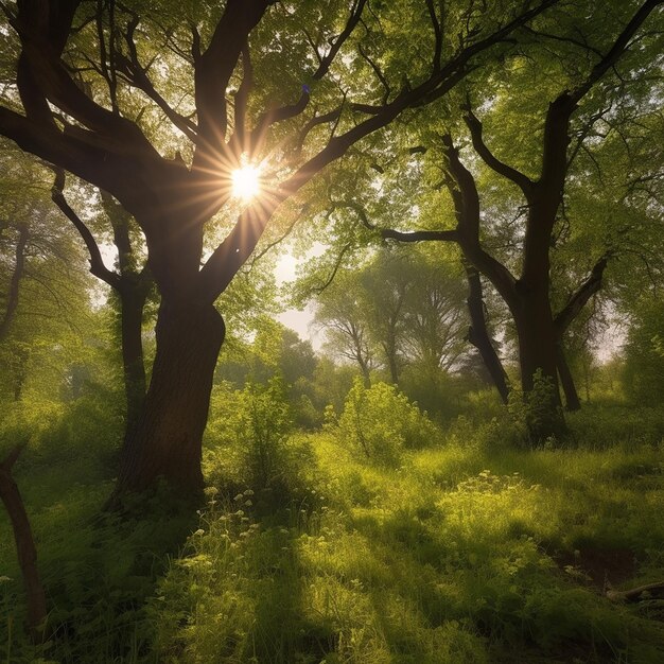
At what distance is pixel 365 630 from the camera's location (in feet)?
8.62

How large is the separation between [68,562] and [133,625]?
0.88 m

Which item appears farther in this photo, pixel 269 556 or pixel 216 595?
pixel 269 556

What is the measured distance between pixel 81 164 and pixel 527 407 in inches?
378

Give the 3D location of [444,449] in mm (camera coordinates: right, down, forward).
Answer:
(2903, 3012, 9836)

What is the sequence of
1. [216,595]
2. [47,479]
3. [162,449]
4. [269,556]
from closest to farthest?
[216,595]
[269,556]
[162,449]
[47,479]

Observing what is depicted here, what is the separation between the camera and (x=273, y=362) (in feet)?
50.6

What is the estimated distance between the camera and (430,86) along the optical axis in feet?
19.5

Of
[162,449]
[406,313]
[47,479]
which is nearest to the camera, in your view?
[162,449]

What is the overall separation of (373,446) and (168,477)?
6037mm

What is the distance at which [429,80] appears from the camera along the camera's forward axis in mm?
5906

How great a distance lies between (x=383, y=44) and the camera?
6559mm

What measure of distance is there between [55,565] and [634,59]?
13.7m

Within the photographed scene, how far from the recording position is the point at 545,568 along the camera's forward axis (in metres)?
3.36

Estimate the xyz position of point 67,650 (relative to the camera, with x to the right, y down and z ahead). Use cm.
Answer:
(-170, 205, 246)

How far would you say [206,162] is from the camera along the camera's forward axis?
21.2ft

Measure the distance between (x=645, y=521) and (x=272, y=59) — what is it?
9.03m

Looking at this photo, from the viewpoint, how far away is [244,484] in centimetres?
628

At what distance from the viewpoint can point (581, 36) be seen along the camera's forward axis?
7.24 meters

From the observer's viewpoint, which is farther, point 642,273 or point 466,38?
point 642,273

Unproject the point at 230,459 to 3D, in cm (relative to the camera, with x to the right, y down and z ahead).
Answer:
(-179, 226, 678)

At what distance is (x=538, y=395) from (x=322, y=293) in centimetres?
758

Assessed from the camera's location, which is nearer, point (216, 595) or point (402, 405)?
point (216, 595)
